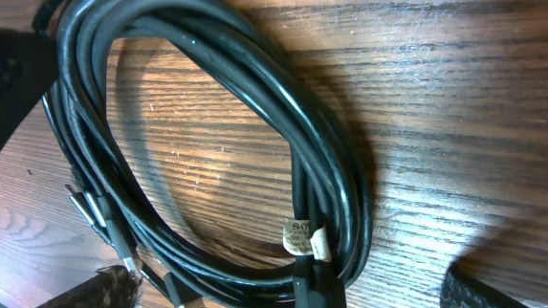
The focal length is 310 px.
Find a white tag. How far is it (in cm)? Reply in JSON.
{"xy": [296, 231], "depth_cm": 9.9}
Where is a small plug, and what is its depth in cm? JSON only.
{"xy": [186, 299], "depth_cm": 15.7}
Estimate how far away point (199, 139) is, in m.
0.12
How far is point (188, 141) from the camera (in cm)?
12.2
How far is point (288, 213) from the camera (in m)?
0.12
